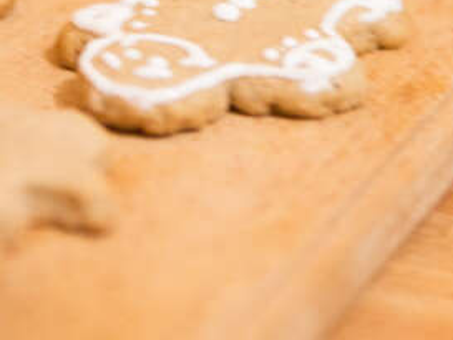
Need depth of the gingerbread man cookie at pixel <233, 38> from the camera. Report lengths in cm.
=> Estimated at 48.7 centimetres.
